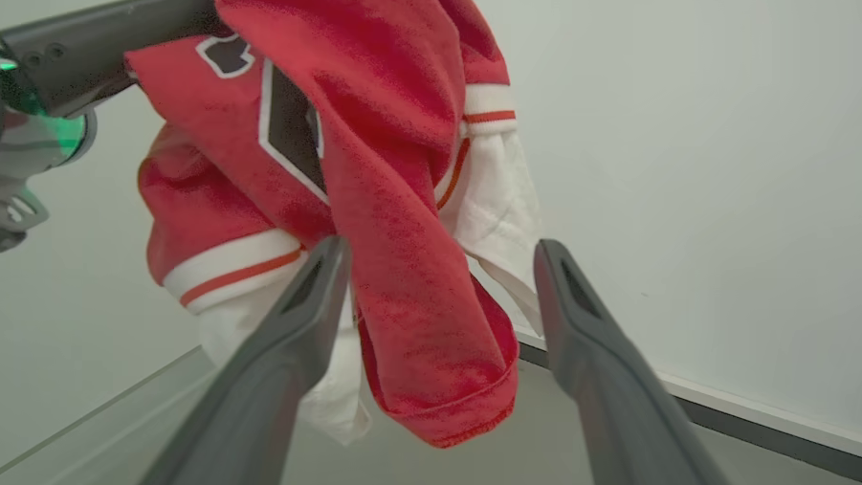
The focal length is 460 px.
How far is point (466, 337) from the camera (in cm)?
14.7
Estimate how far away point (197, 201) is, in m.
0.143
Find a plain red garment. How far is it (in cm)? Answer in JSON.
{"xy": [345, 1], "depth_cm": 12.1}
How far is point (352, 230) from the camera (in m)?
0.131
